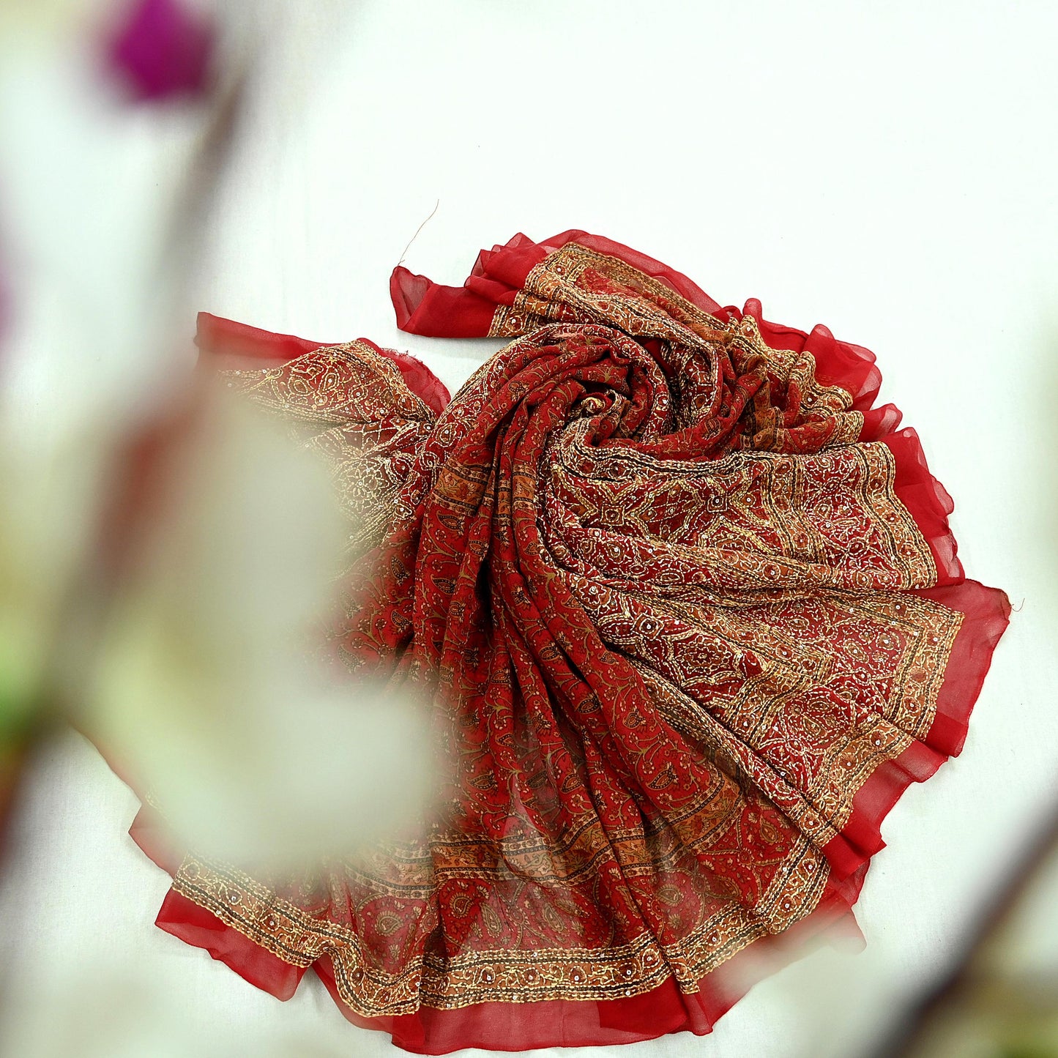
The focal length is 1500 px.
To pick up the red silk scarf at <610, 651>, how wide is it across?
0.94 m
What's the camera's distance to the red silk scarf at <610, 651>?
1.64 m
